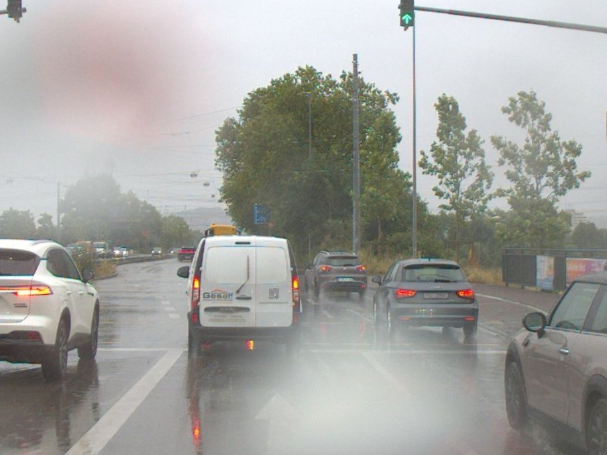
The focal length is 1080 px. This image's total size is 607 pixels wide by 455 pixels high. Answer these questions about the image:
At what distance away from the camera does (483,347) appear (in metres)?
19.7

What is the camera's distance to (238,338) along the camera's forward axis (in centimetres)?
1598

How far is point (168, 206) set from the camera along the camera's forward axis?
52.1 ft

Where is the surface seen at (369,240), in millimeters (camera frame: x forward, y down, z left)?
(71302, 843, -4359)

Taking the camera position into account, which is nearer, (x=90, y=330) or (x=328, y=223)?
(x=90, y=330)

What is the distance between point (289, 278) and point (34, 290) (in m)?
4.64

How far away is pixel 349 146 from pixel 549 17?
5829 centimetres

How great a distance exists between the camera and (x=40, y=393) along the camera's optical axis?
12.4m

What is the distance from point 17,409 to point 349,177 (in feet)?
213

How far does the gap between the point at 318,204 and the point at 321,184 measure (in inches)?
57.0

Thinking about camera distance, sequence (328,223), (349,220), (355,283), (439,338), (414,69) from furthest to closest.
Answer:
1. (349,220)
2. (328,223)
3. (414,69)
4. (355,283)
5. (439,338)

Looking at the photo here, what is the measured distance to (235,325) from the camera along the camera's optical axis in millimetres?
15946

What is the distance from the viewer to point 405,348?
1975cm

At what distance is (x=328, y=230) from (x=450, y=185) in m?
26.6

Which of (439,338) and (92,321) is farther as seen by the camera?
(439,338)

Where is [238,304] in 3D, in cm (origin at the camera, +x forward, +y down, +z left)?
(1597, 108, 96)

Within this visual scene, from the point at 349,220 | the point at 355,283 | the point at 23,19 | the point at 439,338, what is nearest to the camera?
the point at 439,338

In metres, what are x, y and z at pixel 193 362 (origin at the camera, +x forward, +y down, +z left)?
(15.41, 1.84, 1.57)

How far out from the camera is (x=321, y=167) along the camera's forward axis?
76.4 m

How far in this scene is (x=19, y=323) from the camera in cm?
1240

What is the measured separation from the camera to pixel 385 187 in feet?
201

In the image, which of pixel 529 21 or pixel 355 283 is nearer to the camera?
pixel 529 21

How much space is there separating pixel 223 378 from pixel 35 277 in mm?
4172
